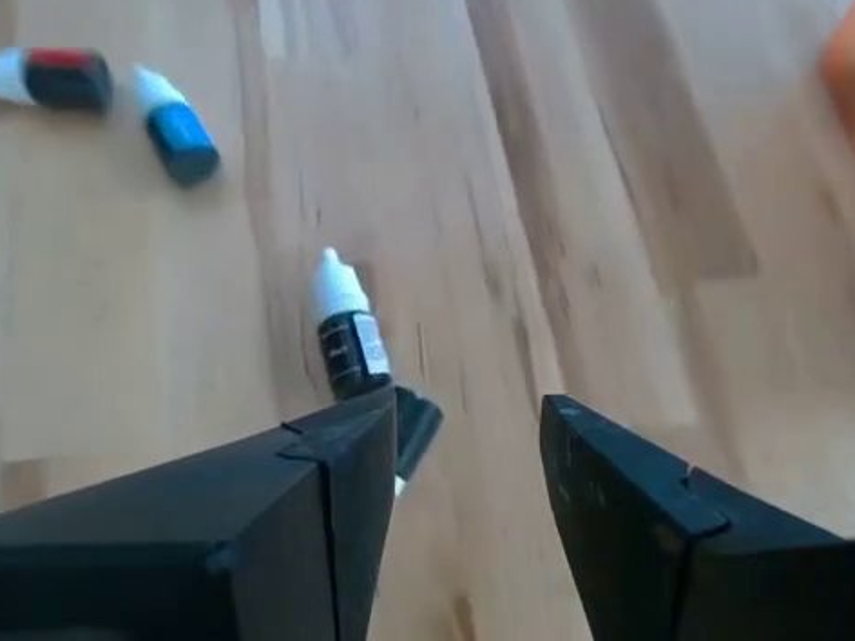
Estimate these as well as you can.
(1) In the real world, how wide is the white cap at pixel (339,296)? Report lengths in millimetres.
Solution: 14 mm.
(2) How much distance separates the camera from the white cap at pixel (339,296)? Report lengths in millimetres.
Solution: 184 mm.
